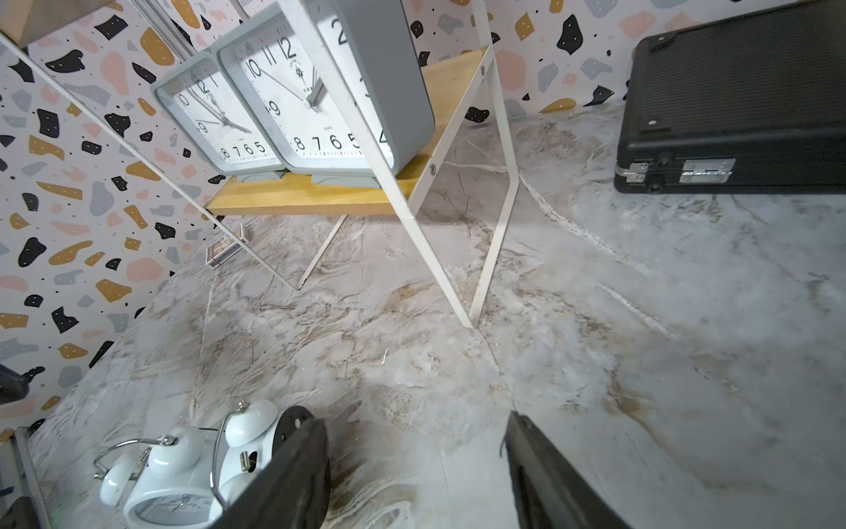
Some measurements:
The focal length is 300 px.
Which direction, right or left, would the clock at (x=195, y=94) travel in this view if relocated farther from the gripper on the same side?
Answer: left
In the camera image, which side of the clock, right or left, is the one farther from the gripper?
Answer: left
